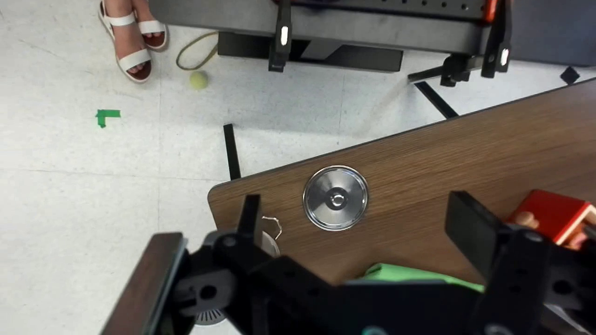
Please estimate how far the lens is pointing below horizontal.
~80°.

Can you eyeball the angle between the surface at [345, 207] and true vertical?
~89°.

